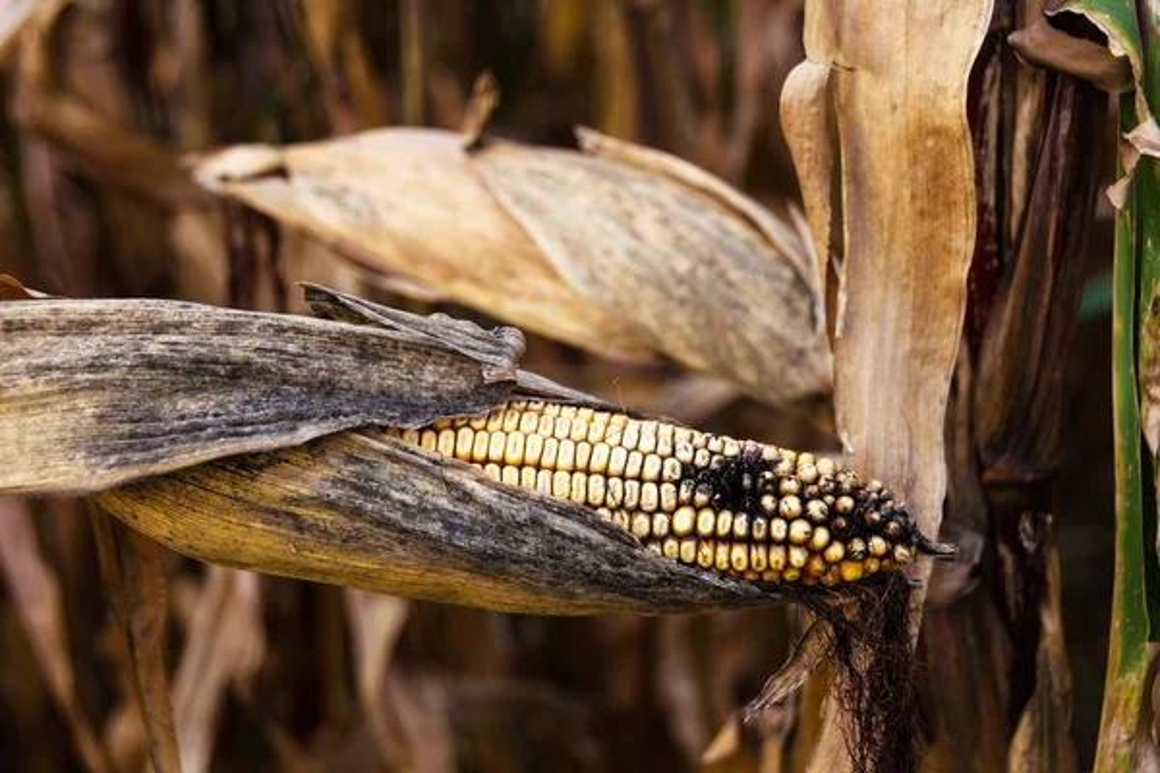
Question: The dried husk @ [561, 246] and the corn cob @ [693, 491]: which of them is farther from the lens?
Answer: The dried husk.

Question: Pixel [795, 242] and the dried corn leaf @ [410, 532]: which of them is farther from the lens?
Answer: Pixel [795, 242].

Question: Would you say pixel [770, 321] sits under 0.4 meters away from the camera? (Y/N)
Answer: N.

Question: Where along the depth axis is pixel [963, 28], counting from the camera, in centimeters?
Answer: 47.1 centimeters.

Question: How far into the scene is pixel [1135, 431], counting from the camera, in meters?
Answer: 0.468 meters.

